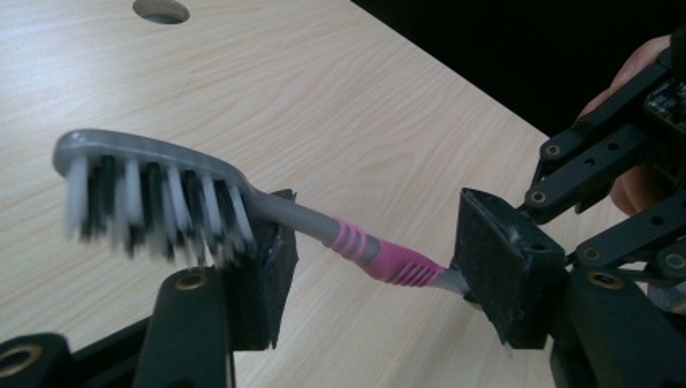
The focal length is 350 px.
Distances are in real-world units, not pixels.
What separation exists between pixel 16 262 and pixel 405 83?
0.367m

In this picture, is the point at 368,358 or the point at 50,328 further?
the point at 368,358

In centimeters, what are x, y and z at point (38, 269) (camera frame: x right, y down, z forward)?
(-15.6, 3.8, 17.8)

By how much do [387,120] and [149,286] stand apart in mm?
252

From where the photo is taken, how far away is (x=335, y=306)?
216 mm

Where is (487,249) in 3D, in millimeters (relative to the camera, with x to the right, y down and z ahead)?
(35, 14, 86)

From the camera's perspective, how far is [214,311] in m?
0.061

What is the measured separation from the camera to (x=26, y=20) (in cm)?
27.9

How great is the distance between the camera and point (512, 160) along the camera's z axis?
379mm

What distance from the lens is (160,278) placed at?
0.194m

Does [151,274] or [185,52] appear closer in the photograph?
[151,274]

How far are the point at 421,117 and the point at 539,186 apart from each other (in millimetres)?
239

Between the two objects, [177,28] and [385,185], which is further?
[177,28]

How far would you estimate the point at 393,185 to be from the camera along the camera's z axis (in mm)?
297

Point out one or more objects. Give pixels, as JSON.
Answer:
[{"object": "bristles", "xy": [154, 201]}]

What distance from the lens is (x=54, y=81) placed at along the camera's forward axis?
9.91 inches

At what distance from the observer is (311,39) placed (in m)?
0.398

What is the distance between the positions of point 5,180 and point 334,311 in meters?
0.204
